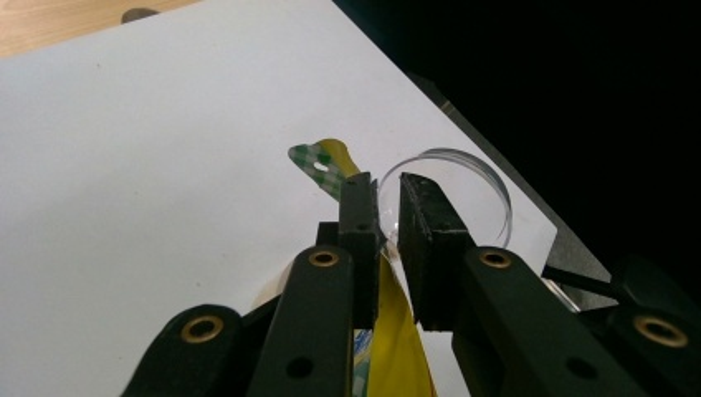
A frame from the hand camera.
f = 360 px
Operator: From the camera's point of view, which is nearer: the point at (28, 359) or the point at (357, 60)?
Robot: The point at (28, 359).
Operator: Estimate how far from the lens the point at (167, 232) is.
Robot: 27.9 cm.
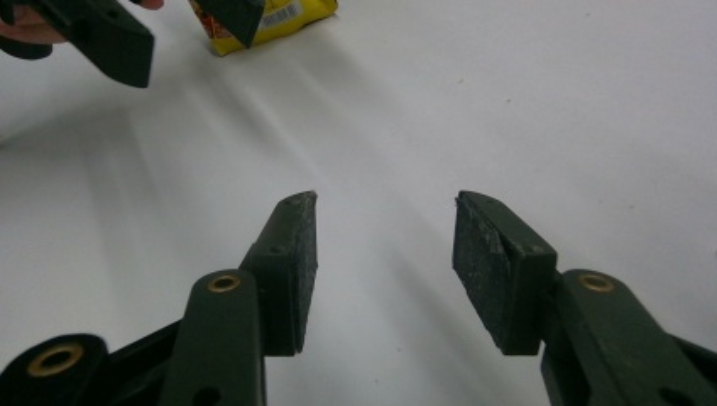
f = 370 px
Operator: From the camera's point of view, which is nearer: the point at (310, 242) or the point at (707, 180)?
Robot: The point at (310, 242).
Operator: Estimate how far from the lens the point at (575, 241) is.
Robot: 14.1 cm.
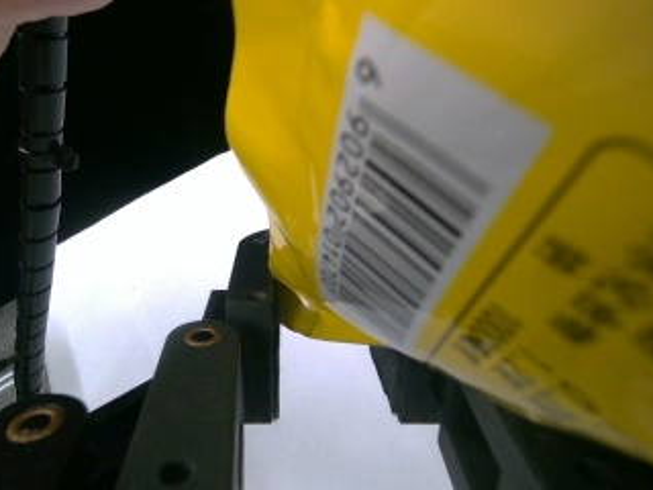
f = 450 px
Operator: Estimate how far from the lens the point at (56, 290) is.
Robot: 30.8 cm.
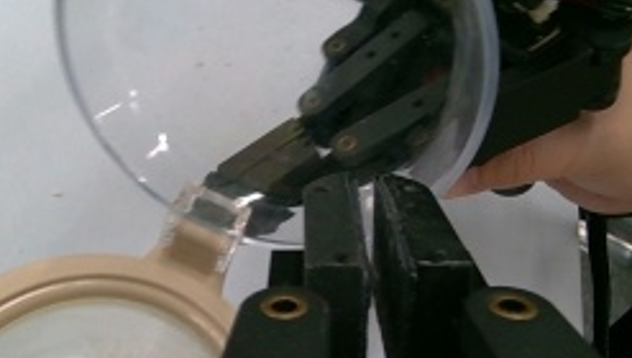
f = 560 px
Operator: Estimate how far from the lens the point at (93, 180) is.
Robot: 24.3 cm.
